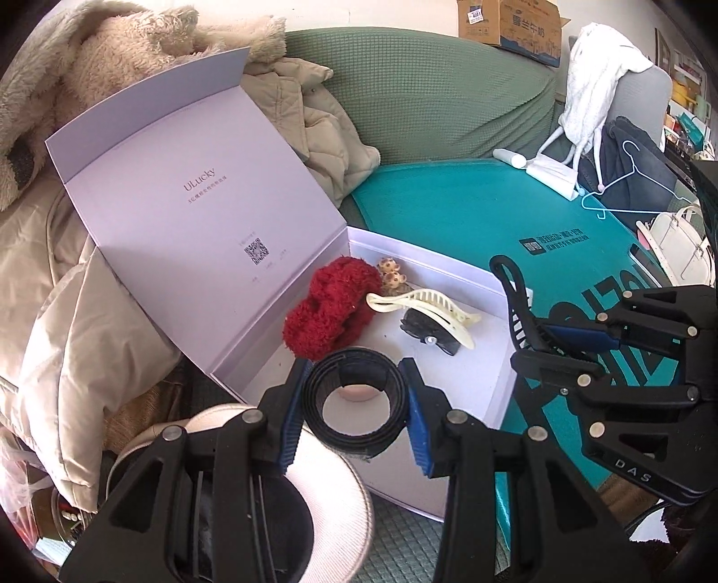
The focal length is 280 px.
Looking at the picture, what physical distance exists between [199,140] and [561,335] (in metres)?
0.332

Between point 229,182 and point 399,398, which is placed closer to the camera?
point 399,398

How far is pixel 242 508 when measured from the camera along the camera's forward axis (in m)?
0.043

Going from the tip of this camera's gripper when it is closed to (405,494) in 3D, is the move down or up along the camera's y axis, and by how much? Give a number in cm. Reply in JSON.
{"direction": "down", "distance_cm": 13.3}

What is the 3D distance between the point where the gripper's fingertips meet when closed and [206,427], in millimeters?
126

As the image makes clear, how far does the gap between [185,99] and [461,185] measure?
0.486 m

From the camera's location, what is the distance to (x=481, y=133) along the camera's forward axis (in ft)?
1.941

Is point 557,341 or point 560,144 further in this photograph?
point 560,144

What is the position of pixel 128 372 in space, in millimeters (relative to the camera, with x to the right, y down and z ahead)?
(-162, 59, 141)

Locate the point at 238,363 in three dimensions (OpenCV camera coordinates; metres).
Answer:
(-0.107, 0.067, 0.230)

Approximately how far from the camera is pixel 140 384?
0.518 feet

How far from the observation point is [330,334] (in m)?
0.223

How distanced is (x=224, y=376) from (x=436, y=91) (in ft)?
2.168

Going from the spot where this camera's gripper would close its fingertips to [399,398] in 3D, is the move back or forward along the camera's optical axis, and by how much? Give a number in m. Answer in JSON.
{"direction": "back", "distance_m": 0.033}

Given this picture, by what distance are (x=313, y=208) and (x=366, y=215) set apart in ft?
0.503

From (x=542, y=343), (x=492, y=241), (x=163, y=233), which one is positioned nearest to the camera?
(x=542, y=343)

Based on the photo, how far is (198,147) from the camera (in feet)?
0.684

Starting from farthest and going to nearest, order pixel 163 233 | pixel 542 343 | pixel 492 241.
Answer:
1. pixel 492 241
2. pixel 163 233
3. pixel 542 343

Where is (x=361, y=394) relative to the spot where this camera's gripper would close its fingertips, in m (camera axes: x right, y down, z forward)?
(0.006, 0.056, 0.098)

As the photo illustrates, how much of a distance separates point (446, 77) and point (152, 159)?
0.603 meters

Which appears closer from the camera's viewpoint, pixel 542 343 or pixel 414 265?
pixel 542 343

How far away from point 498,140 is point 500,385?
27.42 inches

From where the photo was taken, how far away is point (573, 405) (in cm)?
9.9

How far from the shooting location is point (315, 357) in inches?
8.87

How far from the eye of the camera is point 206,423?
0.517ft

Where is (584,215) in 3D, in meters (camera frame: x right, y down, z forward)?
(0.504, -0.164, 0.435)

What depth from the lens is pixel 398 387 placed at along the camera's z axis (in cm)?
10.0
